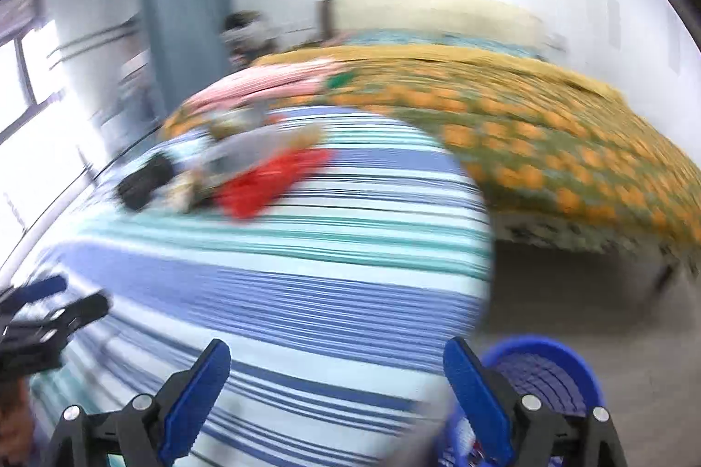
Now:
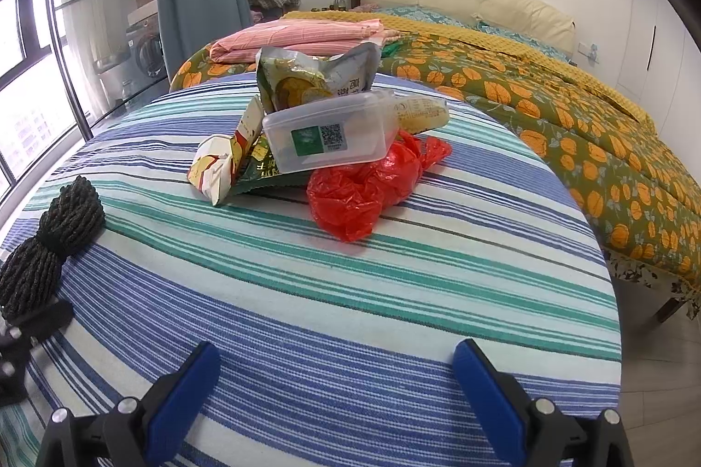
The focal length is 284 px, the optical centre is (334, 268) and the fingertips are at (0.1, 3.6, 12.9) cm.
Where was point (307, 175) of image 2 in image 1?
[224, 186]
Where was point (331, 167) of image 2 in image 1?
[234, 179]
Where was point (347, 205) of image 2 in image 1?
[239, 199]
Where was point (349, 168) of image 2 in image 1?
[242, 179]
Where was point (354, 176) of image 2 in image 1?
[247, 182]
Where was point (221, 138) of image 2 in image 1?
[188, 174]
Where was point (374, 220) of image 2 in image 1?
[257, 206]
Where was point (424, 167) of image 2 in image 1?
[306, 170]
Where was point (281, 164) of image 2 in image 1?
[212, 182]
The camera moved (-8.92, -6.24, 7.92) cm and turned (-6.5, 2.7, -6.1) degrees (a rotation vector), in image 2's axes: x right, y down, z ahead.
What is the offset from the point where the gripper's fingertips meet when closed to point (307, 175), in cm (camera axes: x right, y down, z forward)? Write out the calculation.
In image 1: (224, 186)
Lens distortion: too large to triangulate
Depth by eye ~ 16.3 cm
Right of the camera ~ -1.6 cm
Down from the camera ~ -5.6 cm
Offset = (right, down, depth) - fingertips = (-1.6, -5.6, 16.3) - (0.1, 3.6, 12.9) = (-1.7, -9.2, 3.4) cm
Would the fingertips close on that exact spot? no
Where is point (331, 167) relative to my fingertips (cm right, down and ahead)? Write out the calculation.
In image 1: (234, 179)
Lens distortion: too large to triangulate
Depth by eye ~ 13.6 cm
Right of the camera ~ -0.1 cm
Down from the camera ~ -5.1 cm
Offset = (right, down, depth) - fingertips = (-0.1, -5.1, 13.6) - (0.1, 3.6, 12.9) = (-0.2, -8.7, 0.7) cm
Would the fingertips close on that exact spot? no
